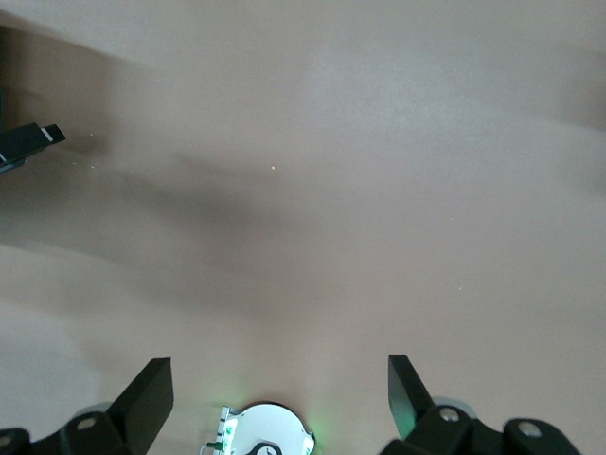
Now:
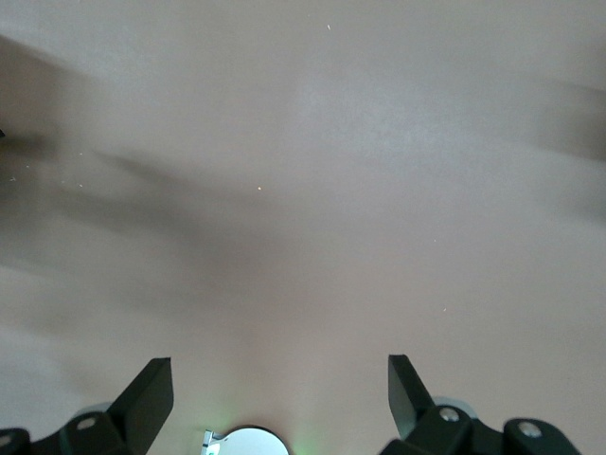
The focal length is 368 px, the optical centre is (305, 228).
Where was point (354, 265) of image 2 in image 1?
[369, 245]
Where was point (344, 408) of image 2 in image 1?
[358, 384]
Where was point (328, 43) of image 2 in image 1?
[343, 13]
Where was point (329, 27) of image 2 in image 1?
out of view
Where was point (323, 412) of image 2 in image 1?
[337, 389]
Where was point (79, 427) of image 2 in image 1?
on the gripper
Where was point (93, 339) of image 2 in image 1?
[110, 320]
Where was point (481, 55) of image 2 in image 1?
[505, 24]
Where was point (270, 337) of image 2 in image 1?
[285, 317]
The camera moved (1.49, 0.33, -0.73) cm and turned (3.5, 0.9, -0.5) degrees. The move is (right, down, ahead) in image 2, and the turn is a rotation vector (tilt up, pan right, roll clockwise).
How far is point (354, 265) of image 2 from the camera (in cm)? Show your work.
Same point in image 1: (369, 245)
Lens distortion: small
Corrected for the turn = (369, 245) rotated by (-3.5, -0.9, 0.5) degrees = (363, 268)
Shift in x = 363 - 354 = 9 px, too small to triangulate
Depth by eye ~ 64.3 cm
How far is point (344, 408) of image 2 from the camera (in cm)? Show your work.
Same point in image 1: (358, 384)
Lens distortion: small
Corrected for the turn = (358, 384) rotated by (-3.5, -0.9, 0.5) degrees = (352, 411)
Shift in x = 352 - 344 = 8 px, too small to triangulate
Depth by eye ~ 70.5 cm
